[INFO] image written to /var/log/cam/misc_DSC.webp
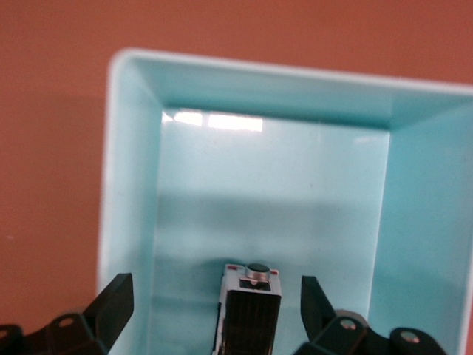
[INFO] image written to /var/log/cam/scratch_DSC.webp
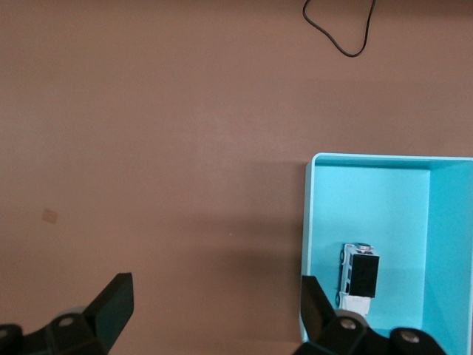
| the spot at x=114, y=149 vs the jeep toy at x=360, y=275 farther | the spot at x=114, y=149 |
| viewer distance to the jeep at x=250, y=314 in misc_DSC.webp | 0.228 meters |
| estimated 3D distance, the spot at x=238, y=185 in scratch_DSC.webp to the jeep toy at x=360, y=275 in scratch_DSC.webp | 0.255 meters |
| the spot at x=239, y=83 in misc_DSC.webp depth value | 0.189 meters |
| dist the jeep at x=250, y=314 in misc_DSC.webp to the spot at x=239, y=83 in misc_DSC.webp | 0.176 meters |
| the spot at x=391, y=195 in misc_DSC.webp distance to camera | 0.268 meters |
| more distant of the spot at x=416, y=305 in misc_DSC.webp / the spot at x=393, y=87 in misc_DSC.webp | the spot at x=416, y=305 in misc_DSC.webp |
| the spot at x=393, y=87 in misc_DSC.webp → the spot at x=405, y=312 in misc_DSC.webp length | 0.187 meters |
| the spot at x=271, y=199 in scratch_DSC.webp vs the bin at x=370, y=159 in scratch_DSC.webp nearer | the bin at x=370, y=159 in scratch_DSC.webp |
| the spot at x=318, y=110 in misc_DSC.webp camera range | 0.236 meters |
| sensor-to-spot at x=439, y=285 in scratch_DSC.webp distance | 0.474 meters |
